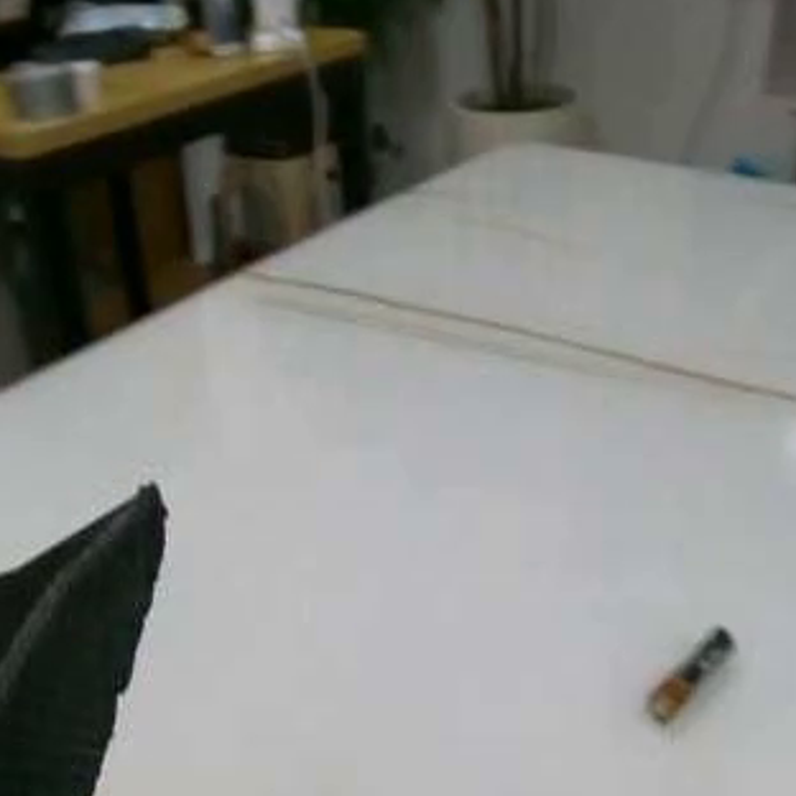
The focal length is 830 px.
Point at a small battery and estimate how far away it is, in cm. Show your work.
Pixel: (692, 672)
Edge pixels: (650, 716), (731, 635)
Apparent size = √((731 - 650)² + (716 - 635)²) = 115 px
Actual size ≈ 4.3 cm
Distance = focal length · actual size / apparent size = 830 · 4.3 / 115 = 31.0 cm
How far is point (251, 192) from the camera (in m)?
2.43
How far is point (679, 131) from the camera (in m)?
2.33
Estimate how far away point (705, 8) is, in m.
2.19
